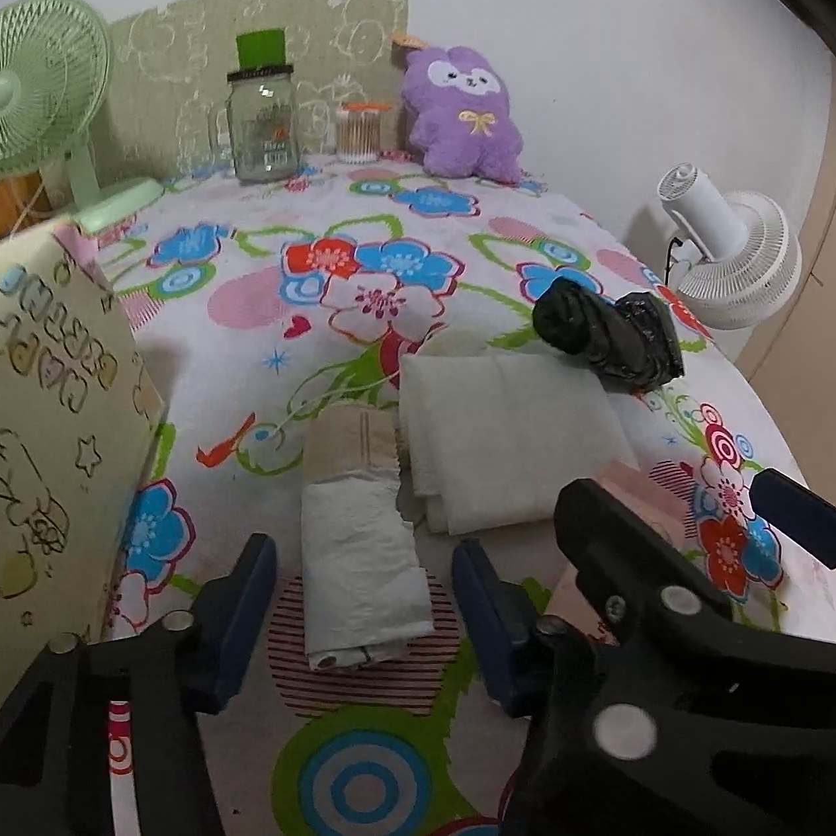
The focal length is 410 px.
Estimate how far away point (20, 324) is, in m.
0.073
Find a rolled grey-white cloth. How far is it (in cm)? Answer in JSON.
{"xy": [360, 545], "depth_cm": 11.3}
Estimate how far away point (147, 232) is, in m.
0.314
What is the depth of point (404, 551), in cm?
11.1
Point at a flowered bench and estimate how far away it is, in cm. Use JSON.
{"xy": [291, 288], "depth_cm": 22.8}
